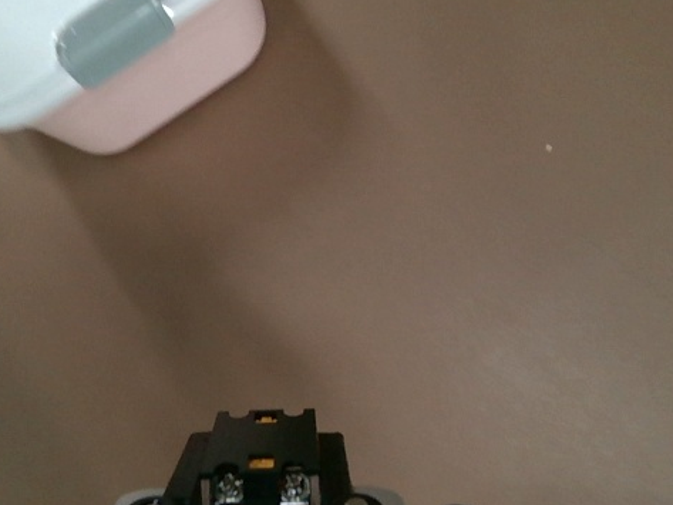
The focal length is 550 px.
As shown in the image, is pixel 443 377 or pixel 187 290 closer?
pixel 443 377

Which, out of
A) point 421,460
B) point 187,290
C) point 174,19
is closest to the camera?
point 174,19

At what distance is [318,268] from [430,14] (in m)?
0.225

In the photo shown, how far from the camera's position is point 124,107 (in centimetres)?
38.0

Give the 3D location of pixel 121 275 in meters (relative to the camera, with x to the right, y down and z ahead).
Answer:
(-0.177, 0.019, 0.443)

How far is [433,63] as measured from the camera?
0.448 metres

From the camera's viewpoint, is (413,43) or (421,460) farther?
(413,43)

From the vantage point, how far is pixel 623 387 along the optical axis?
39.7 cm

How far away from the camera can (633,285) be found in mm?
408

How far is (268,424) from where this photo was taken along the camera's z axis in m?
0.150

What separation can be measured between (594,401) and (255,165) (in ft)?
1.013

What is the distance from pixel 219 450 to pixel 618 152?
393 millimetres

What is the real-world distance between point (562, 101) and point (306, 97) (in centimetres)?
19.9

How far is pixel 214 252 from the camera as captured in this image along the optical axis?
439mm

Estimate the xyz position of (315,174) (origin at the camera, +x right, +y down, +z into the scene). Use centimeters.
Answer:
(-1.8, -6.2, 44.2)

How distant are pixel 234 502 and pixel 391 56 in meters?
0.396

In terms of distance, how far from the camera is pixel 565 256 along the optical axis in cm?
41.5

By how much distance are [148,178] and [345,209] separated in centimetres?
16.7

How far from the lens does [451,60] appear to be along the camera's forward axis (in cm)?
44.7

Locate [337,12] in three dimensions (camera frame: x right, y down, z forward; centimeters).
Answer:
(0.1, -20.0, 46.2)

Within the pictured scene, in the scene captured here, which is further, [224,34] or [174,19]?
[224,34]

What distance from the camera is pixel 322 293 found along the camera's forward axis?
42.6 cm

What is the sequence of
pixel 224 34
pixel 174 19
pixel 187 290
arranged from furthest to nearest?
pixel 187 290
pixel 224 34
pixel 174 19
